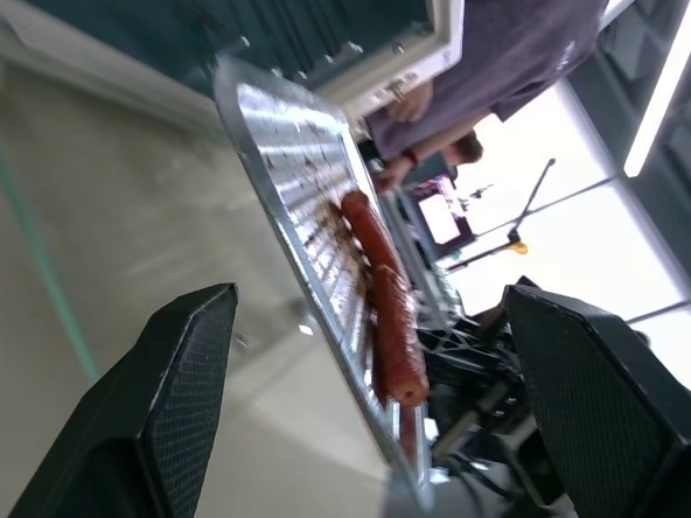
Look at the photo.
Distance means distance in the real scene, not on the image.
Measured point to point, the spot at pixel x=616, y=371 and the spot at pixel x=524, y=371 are 0.030 m apart.
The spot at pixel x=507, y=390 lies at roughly 0.250 m from the camera.
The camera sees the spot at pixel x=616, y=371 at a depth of 0.066 m.
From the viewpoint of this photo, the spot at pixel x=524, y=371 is 0.095 m away.
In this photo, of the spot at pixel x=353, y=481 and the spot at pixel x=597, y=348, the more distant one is the spot at pixel x=353, y=481.
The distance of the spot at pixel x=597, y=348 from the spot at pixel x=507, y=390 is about 0.196 m.
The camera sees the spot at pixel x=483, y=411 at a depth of 0.252 m.
